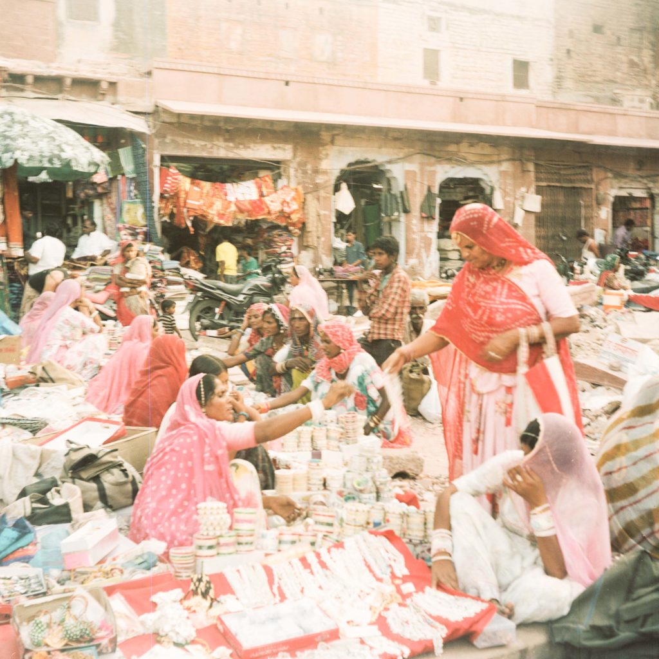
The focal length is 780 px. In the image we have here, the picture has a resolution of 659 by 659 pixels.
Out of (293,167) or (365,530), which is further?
(293,167)

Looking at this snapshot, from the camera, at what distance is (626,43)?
14.7 feet

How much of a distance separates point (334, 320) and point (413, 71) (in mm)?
1492

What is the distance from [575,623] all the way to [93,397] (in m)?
3.53

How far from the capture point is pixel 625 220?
4707mm

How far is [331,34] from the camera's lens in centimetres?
407

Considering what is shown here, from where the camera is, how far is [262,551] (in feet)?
10.1

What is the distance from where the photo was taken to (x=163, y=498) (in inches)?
126

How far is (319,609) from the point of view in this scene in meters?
2.79

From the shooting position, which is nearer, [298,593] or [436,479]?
[298,593]

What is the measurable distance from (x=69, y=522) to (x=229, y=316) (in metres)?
1.73

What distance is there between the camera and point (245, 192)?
4.20 meters

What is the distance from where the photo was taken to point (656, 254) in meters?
4.77

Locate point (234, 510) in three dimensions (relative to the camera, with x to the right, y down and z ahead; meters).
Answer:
(-0.38, 0.73, 3.11)

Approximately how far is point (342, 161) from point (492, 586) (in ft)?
8.07

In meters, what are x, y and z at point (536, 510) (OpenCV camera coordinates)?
(0.74, 0.65, 2.78)

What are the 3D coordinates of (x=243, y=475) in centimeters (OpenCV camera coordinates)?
(-37, 62, 331)

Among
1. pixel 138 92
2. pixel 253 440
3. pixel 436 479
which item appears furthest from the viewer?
pixel 436 479

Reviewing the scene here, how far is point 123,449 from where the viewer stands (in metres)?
3.98

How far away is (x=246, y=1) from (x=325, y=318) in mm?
1856

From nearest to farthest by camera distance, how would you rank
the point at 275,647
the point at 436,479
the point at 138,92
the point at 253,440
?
the point at 275,647
the point at 253,440
the point at 138,92
the point at 436,479

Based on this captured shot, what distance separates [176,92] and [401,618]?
2.70m

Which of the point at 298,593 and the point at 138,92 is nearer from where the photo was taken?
the point at 298,593
